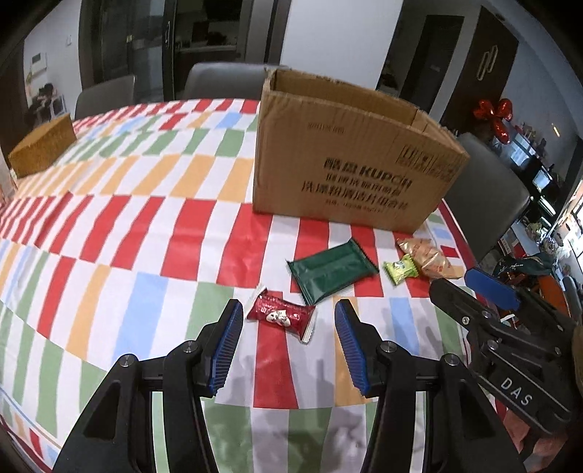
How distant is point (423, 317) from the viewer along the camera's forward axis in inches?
8.46

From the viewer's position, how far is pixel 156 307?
179 millimetres

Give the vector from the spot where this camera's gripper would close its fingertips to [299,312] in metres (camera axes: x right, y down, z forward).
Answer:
(0.009, 0.020, 0.053)

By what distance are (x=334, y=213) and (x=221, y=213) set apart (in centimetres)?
13.5

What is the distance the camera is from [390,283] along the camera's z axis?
0.236m

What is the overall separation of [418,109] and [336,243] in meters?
0.253

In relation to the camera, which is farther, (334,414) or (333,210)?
(333,210)

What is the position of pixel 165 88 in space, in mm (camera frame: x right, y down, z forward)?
(-845, -1097, 1075)

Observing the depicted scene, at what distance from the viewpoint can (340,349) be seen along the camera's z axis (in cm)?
18.5

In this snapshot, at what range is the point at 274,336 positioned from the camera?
185 millimetres

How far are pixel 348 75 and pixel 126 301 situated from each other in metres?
1.428

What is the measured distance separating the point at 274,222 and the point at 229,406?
0.201m

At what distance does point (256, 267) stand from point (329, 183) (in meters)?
0.115

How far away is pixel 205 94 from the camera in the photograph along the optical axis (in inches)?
22.45

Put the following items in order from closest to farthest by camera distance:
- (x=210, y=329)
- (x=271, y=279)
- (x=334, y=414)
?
(x=210, y=329) < (x=334, y=414) < (x=271, y=279)

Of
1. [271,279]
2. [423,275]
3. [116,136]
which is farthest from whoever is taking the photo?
[116,136]

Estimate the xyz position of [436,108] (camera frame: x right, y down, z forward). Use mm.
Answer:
(1641, -1550, 1720)

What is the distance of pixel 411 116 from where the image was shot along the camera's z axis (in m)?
0.265

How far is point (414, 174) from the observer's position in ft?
0.662

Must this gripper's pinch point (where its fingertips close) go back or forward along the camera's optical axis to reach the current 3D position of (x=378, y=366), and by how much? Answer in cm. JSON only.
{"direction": "back", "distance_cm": 6.0}

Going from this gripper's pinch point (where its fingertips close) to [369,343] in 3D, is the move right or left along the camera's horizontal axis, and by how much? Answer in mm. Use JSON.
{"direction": "right", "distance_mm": 33}

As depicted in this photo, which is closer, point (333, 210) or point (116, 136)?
point (333, 210)

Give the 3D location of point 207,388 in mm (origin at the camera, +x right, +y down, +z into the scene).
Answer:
(-28, 48, 62)

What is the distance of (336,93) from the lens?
254 mm

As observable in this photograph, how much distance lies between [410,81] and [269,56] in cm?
256.1

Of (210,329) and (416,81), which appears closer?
(210,329)

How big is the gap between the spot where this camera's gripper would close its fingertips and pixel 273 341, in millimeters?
70
